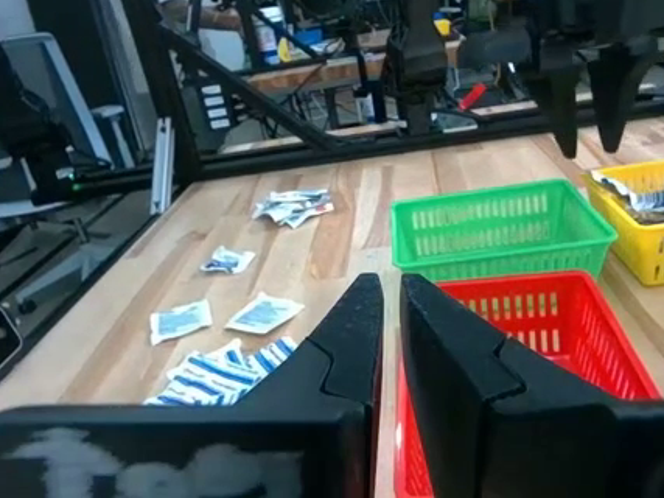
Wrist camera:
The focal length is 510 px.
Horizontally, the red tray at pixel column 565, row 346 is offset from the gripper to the right.
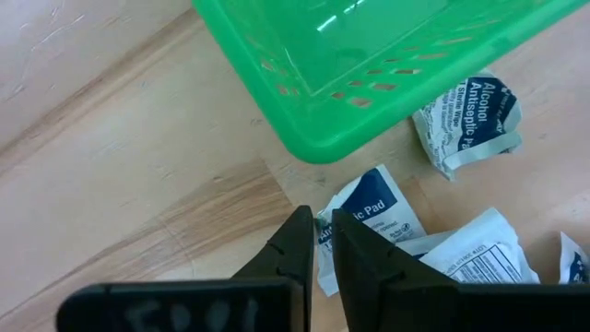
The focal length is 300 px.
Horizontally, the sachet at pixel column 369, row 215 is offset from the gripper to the right.
